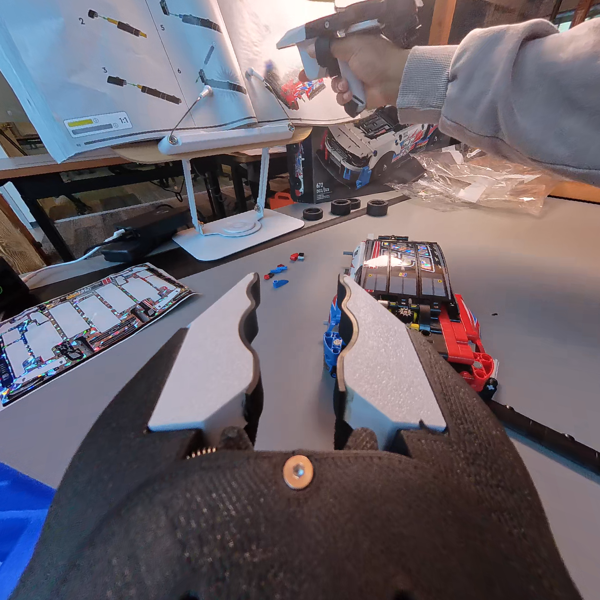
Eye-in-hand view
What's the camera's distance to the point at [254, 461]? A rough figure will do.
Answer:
About 5 centimeters.
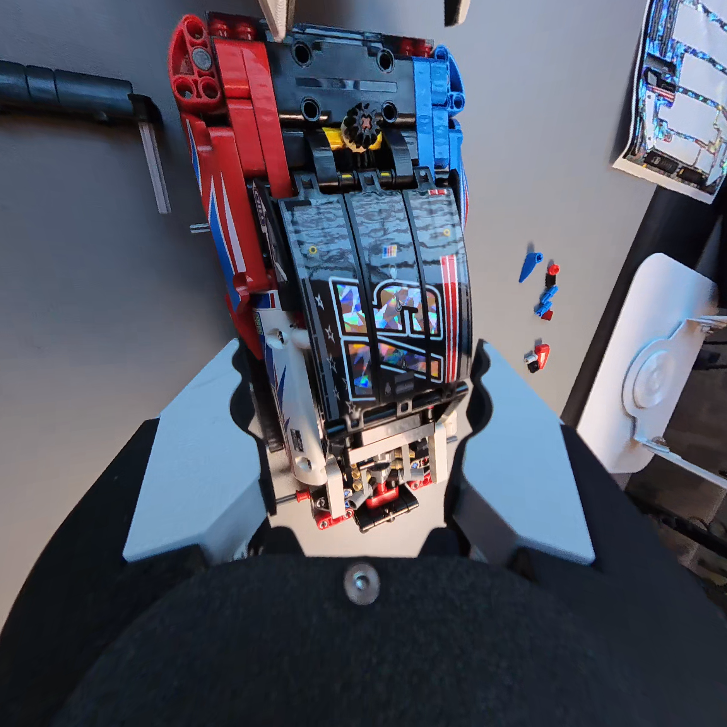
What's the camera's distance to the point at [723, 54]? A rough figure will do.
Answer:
About 24 centimeters.
